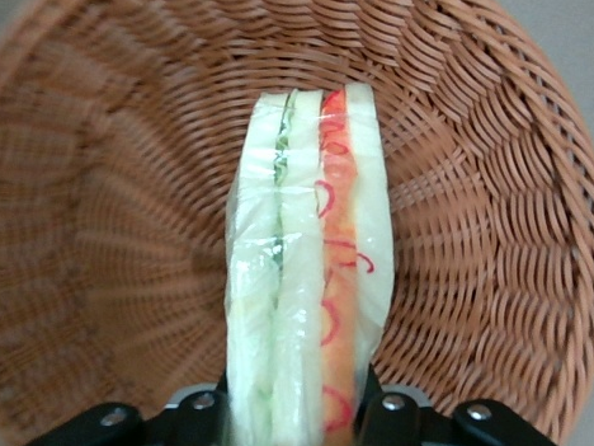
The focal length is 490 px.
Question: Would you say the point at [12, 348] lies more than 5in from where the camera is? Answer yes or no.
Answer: Yes.

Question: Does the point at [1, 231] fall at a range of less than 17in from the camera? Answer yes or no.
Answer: Yes.

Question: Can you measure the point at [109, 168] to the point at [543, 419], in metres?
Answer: I'd say 0.23m.

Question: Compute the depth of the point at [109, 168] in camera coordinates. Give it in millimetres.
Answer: 259mm or so.

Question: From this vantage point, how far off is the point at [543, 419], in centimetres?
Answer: Approximately 20cm.

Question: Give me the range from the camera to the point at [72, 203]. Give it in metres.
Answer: Estimated at 0.26m.

